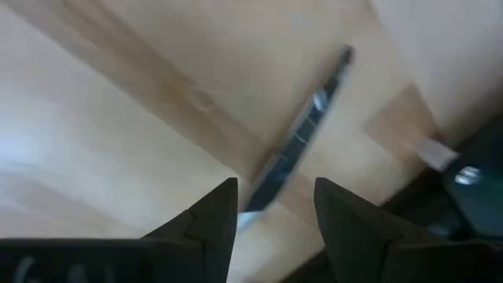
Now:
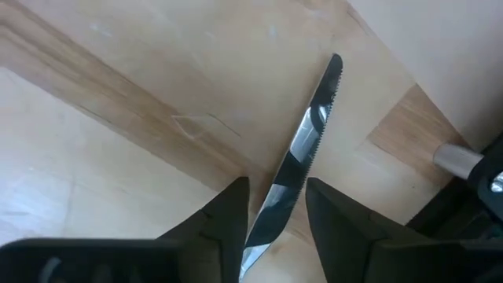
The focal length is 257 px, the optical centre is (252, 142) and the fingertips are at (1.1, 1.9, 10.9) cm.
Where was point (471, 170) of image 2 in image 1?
[447, 164]
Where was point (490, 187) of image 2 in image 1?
[454, 178]
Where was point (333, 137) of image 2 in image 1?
[332, 121]
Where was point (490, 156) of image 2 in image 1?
[465, 153]
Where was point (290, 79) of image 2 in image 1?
[304, 66]
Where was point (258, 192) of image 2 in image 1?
[256, 163]
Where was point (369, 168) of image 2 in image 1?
[358, 153]
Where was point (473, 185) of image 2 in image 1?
[442, 176]
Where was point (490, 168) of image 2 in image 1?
[460, 163]
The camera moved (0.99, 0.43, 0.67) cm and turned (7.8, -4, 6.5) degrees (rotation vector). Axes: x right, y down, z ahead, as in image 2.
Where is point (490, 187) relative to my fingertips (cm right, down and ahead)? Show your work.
In image 1: (454, 178)
Lens distortion: small
Without the rotation = (454, 178) rotated by (-7.8, 4, -6.5) degrees = (495, 191)
Parallax in x = 495 - 490 = 5 px, too small to triangulate
Depth ~ 10.6 cm
Right of the camera = (x - centre x) * depth / focal length = (490 - 252) * 10.6 / 257 = 9.8 cm
Down from the camera = (y - centre y) * depth / focal length = (187 - 142) * 10.6 / 257 = 1.9 cm
From the fingertips = (right, down, depth) - fingertips = (9.8, 1.9, 10.6) - (1.1, 1.9, 10.9) = (8.7, 0.0, -0.3) cm
Would closing now pinch that exact spot? no
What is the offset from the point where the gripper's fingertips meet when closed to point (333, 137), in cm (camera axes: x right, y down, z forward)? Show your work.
In image 1: (332, 121)
Lens distortion: small
Without the rotation = (332, 121) rotated by (-7.8, 4, -6.5) degrees = (351, 146)
Parallax in x = 351 - 333 = 18 px
Pixels from centre = 351 - 252 = 99 px
Depth = (focal length * move right - pixels from centre * move ahead) / parallax = (257 * 0.99 - 99 * 0.67) / 18 = (254.43 - 66.33) / 18 = 188.1 / 18 = 10.4 cm
Right of the camera = (x - centre x) * depth / focal length = (333 - 252) * 10.4 / 257 = 3.3 cm
Down from the camera = (y - centre y) * depth / focal length = (137 - 142) * 10.4 / 257 = -0.2 cm
From the fingertips = (right, down, depth) - fingertips = (3.3, -0.2, 10.4) - (1.1, 1.9, 10.9) = (2.2, -2.1, -0.5) cm
Would closing now pinch that exact spot? no
